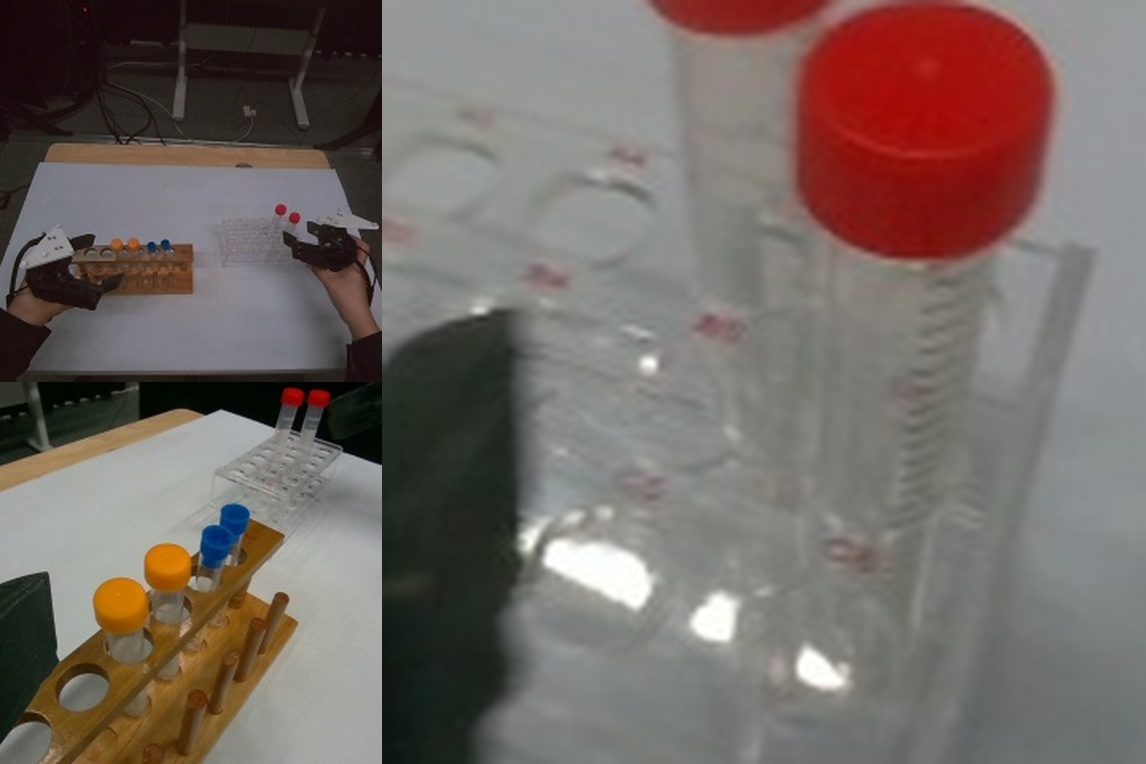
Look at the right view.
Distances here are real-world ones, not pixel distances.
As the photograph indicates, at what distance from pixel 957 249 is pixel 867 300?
0.039 ft

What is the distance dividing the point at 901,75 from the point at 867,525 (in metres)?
0.056

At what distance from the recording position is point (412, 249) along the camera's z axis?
0.161 metres

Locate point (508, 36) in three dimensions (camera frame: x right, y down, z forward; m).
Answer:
(-0.062, -0.084, 0.293)

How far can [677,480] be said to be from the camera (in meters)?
0.140

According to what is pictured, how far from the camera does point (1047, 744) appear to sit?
192 mm

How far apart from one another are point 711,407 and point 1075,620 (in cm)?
9.0

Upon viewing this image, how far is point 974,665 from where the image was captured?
0.646ft

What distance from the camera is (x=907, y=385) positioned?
0.116 metres

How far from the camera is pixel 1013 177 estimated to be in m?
0.093

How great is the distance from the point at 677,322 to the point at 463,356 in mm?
68

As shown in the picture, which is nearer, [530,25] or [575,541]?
[575,541]

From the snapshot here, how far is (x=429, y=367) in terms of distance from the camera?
0.275ft

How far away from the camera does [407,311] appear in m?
0.154

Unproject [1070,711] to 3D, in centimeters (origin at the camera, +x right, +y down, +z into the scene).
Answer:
(4.8, 5.2, 19.5)

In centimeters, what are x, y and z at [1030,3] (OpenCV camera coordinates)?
(6.6, -9.4, 30.0)

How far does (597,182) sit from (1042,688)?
0.106 meters

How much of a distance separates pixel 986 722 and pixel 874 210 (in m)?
0.122

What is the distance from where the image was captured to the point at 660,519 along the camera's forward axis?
0.450 feet
